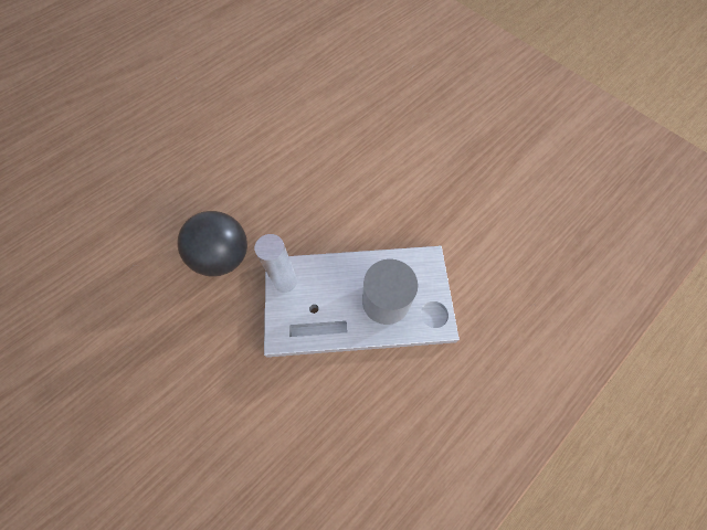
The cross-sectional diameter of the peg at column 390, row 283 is 4.1 centimeters.
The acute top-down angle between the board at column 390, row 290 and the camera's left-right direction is 4°.
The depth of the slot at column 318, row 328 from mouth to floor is 1.0 centimeters.
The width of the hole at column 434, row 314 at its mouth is 2.3 centimeters.
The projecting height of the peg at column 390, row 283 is 4.3 centimeters.
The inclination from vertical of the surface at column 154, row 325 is 90°.
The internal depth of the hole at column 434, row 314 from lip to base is 0.6 centimeters.
